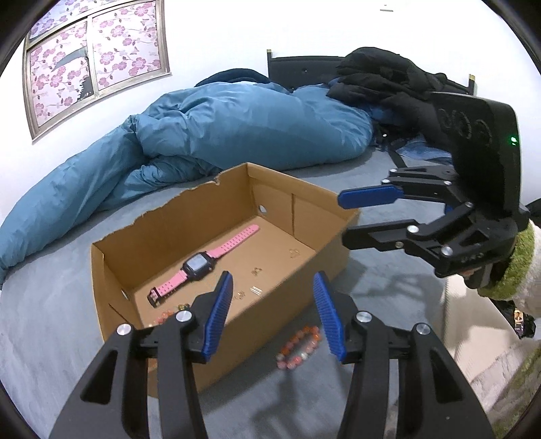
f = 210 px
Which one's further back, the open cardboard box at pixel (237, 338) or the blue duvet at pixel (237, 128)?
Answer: The blue duvet.
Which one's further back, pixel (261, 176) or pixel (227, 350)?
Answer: Pixel (261, 176).
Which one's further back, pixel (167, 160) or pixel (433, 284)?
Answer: Pixel (167, 160).
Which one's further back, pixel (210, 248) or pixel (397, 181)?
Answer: Pixel (210, 248).
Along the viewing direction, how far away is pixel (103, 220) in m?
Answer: 0.481 m.
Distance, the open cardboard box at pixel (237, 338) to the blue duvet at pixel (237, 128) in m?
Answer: 0.427 m.
